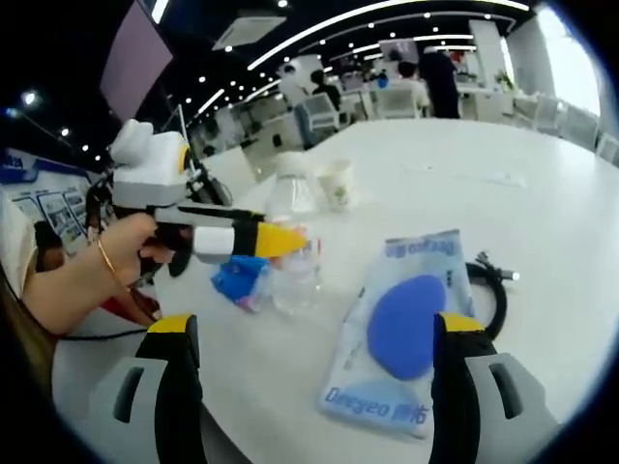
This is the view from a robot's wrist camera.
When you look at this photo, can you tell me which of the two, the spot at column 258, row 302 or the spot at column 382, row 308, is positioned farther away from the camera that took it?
The spot at column 258, row 302.
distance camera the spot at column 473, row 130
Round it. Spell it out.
Fifty-three centimetres.
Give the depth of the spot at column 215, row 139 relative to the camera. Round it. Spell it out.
Four hundred thirty-eight centimetres.
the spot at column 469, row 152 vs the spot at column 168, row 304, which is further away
The spot at column 469, row 152.
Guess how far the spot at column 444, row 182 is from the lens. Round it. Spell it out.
Thirty-five centimetres.
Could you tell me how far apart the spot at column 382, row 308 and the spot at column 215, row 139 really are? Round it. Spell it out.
Five hundred forty-one centimetres.
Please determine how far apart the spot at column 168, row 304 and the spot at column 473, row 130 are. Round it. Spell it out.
One hundred six centimetres.
